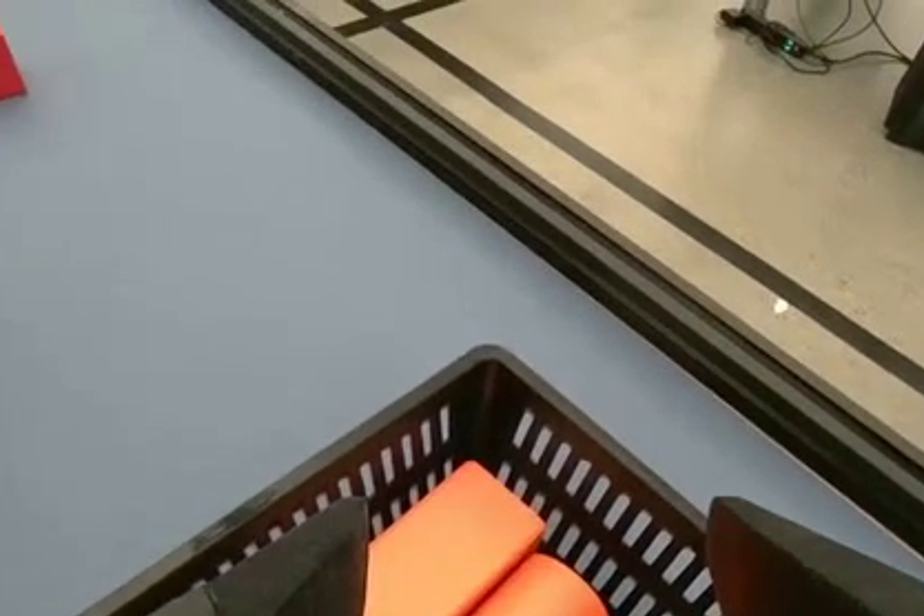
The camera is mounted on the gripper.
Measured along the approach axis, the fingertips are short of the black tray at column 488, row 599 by 0.062 m.
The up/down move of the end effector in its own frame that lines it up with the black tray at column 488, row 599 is 0.059 m down.
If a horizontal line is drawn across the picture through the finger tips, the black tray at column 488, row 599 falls below it.
